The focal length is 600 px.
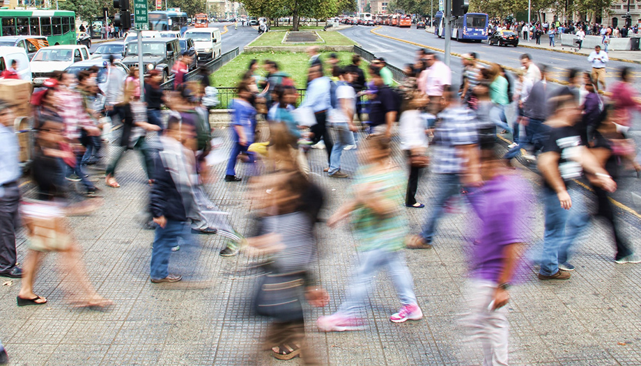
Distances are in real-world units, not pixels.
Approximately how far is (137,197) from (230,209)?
64.0 inches

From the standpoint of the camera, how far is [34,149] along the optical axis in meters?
5.41

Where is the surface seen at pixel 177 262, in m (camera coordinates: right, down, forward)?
(-1.58, 0.88, 6.57)

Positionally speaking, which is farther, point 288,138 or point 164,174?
point 164,174

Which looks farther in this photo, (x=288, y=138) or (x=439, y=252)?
(x=439, y=252)

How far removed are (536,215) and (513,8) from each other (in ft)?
196

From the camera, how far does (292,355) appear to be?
469 centimetres

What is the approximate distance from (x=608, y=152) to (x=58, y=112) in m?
7.06

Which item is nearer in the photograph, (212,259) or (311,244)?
(311,244)

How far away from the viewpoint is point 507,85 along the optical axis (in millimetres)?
10188

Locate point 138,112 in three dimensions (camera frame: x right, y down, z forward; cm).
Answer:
(-276, -107, 902)

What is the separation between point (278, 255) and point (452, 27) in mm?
53616

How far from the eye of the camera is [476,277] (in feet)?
13.5

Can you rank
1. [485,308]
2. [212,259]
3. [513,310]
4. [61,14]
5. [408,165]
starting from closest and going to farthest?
[485,308]
[513,310]
[212,259]
[408,165]
[61,14]

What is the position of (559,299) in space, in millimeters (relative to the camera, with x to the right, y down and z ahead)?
(2264, 1107, 5648)

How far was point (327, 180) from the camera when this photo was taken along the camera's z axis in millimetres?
9773

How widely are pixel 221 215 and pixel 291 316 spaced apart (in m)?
3.64

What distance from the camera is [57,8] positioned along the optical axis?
5319cm

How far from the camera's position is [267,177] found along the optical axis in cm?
439

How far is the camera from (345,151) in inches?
462

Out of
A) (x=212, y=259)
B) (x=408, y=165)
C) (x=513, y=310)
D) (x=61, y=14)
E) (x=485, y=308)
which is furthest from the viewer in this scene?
(x=61, y=14)

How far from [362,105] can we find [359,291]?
868 centimetres

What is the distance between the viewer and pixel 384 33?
7044cm
